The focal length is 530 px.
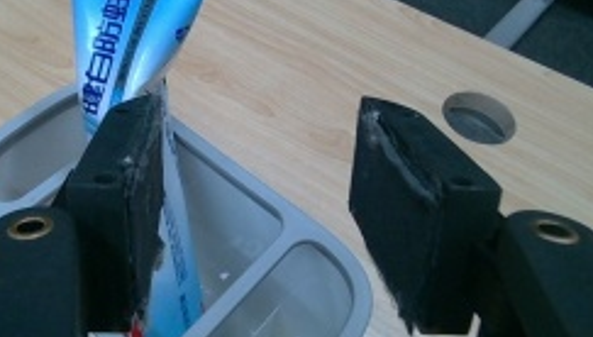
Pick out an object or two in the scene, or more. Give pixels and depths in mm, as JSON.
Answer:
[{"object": "tube", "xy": [130, 74], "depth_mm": 153}]

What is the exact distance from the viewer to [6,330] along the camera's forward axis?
2.00 inches

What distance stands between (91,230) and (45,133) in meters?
0.16

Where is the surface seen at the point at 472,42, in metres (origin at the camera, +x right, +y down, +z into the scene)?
(0.138, -0.101, 0.439)

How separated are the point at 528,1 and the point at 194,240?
1.57m

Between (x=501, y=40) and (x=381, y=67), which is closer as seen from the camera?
(x=381, y=67)

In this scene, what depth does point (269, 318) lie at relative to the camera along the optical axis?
0.22 m

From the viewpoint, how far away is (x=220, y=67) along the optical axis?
388 millimetres

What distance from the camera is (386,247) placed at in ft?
0.31

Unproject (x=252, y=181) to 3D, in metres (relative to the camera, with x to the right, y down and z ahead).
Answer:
(-0.017, 0.005, 0.198)

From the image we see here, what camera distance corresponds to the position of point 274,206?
0.631ft

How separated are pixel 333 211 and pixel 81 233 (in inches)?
10.34

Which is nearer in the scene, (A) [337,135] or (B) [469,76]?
(A) [337,135]

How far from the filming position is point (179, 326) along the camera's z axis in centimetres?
19.1

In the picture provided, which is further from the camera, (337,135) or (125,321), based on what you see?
(337,135)

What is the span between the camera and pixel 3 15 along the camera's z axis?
391mm

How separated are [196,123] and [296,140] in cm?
6.8

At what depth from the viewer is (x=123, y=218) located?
0.236 ft
